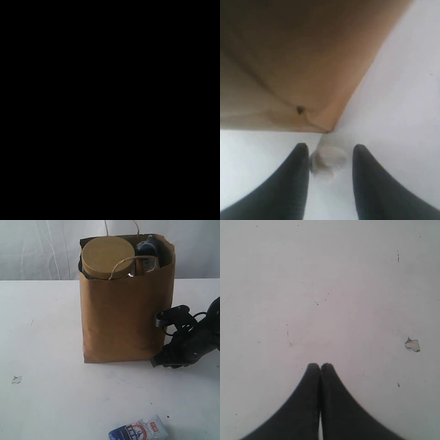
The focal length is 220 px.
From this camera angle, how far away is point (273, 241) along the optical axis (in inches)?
15.40

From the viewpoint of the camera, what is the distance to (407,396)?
263 millimetres

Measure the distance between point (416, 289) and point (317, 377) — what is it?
35.1cm

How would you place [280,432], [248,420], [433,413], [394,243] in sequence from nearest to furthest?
[280,432], [248,420], [433,413], [394,243]

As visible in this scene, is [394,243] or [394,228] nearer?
[394,243]

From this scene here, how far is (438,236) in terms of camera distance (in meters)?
0.563

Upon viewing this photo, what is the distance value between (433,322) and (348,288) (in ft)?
0.452

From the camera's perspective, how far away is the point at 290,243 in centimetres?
39.9

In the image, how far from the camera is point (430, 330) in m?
0.343

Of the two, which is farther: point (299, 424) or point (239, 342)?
point (239, 342)

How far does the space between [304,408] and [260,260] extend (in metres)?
0.323

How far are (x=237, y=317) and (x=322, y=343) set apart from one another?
11.0 cm

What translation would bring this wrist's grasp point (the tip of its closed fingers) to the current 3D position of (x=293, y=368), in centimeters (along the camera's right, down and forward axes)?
(-3.6, 1.6, 12.8)

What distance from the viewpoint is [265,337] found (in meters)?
0.265

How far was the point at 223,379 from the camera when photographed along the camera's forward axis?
0.732 ft

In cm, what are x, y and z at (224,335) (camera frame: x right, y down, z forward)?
(-12.0, 0.6, 25.3)

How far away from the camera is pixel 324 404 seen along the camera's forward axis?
8.3cm

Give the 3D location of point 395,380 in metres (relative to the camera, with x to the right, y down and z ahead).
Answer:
(0.076, 0.059, 0.272)

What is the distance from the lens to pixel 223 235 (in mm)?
369

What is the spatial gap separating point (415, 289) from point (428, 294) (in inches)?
0.95

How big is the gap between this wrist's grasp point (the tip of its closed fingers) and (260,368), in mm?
138

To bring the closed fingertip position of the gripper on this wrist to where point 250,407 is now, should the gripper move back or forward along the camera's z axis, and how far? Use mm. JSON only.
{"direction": "forward", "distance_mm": 93}

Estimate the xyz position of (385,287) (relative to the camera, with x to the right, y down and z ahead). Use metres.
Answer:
(0.093, -0.071, 0.383)

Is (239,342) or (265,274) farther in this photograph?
(265,274)

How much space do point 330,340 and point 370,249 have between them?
0.839 feet

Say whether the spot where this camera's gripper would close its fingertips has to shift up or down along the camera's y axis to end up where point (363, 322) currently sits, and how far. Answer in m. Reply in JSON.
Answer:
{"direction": "up", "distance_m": 0.036}

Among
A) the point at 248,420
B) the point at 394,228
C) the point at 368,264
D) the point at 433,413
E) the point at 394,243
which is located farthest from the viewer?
the point at 394,228
